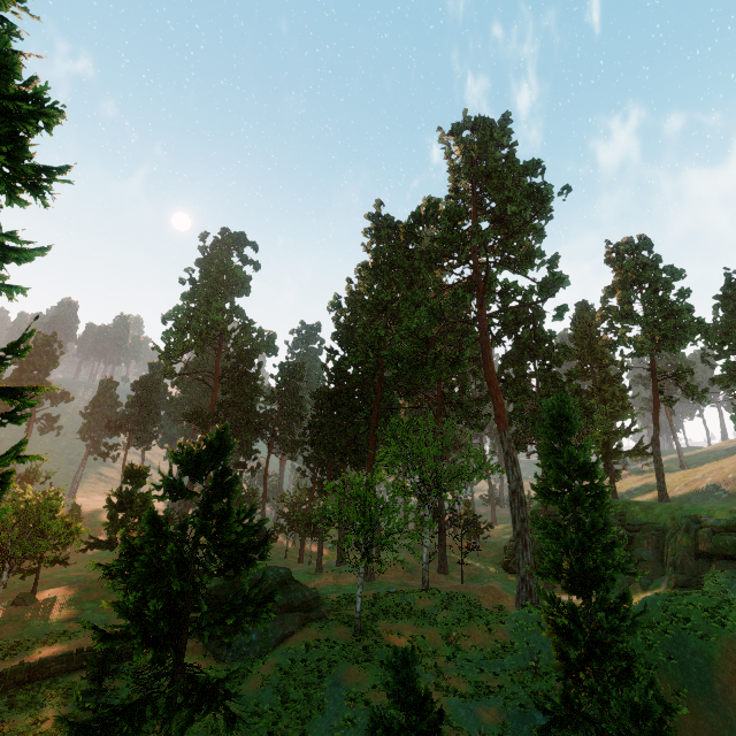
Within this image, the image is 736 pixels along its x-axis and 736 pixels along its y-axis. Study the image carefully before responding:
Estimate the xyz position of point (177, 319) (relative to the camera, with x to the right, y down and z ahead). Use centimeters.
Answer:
(-3362, -863, 6500)

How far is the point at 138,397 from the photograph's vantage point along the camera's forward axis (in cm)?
6744

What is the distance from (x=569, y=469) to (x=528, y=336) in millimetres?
24103

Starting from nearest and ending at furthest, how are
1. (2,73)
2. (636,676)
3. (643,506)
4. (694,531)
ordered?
(2,73)
(636,676)
(694,531)
(643,506)

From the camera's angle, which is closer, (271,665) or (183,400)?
(271,665)

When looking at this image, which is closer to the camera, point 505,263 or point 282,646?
point 282,646

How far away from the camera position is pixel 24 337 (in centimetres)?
659

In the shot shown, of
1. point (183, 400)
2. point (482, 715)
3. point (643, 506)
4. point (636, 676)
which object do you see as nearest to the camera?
point (636, 676)

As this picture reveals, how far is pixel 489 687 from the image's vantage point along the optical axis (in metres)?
20.6

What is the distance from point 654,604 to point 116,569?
27.6m

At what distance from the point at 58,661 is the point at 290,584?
13689 millimetres

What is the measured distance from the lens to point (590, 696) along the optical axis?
13.4 m

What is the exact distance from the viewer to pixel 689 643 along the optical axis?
18422mm

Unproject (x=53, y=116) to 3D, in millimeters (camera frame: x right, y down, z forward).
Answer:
(-5639, -4505, 6598)

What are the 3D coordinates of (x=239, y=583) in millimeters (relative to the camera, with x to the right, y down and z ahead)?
(-8885, 14941, 25500)

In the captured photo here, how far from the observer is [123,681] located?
21.5m

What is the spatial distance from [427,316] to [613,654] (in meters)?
25.9

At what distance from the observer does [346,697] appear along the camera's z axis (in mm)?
18469

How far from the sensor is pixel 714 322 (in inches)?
1416

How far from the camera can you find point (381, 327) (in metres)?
41.1

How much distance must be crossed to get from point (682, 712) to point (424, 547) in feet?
76.6

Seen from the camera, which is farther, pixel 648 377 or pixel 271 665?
pixel 648 377

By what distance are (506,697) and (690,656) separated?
9262 millimetres
